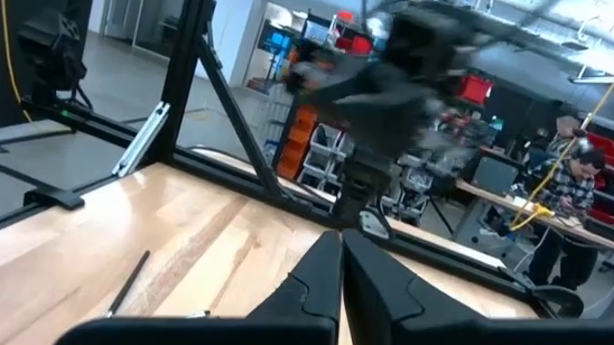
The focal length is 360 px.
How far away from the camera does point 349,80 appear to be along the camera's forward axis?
0.282 metres

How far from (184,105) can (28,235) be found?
33.5 centimetres

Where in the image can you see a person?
[577,178]

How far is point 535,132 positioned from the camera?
393.6 centimetres

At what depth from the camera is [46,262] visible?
33.8 cm

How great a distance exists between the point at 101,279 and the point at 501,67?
15.719ft

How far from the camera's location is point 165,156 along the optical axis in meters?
0.652

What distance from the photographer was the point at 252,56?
4759 millimetres

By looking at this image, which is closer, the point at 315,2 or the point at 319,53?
the point at 319,53

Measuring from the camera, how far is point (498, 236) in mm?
3415

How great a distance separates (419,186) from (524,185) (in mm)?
767

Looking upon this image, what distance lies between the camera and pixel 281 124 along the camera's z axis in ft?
8.809

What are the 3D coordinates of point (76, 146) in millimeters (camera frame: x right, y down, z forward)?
(-1664, -189, 2586)

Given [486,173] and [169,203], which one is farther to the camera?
[486,173]

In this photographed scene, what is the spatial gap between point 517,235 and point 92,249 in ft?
12.224

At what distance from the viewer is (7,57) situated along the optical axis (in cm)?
217.0

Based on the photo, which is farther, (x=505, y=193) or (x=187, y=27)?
(x=505, y=193)

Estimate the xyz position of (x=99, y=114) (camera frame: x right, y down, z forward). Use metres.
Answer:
(-0.405, -0.112, 0.699)
